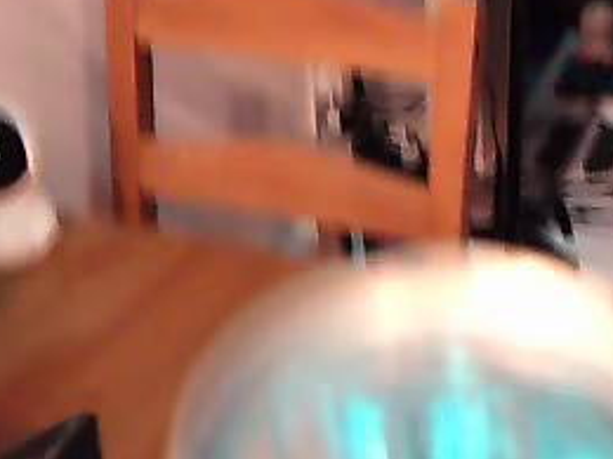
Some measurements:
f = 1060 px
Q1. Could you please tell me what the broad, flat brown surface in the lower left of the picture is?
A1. It is a wooden tabletop.

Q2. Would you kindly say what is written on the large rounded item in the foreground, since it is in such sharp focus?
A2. It's actually blurry, with no readable writing.

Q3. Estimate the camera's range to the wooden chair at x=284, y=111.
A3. 1396 millimetres.

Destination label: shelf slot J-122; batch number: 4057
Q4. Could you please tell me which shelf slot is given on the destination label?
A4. The shelf slot given on the label is J-122.

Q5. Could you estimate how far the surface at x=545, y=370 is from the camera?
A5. 107 millimetres.

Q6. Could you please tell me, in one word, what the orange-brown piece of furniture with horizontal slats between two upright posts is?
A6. Chair

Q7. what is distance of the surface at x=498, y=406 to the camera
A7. 104 millimetres.

